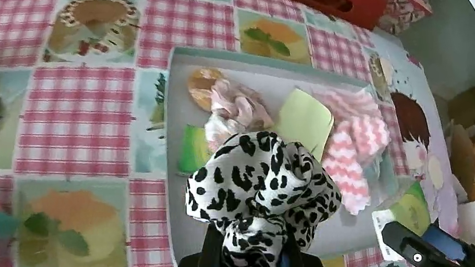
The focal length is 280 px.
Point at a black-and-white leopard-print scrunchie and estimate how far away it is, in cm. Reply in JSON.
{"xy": [262, 193], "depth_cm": 9.8}
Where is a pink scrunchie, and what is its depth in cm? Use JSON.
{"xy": [235, 106], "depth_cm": 26.4}
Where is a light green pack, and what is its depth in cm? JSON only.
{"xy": [305, 120], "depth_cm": 30.1}
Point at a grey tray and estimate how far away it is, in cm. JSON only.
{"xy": [228, 60], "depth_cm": 31.2}
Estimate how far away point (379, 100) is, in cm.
43.4
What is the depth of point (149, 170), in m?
0.262
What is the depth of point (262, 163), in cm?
10.2
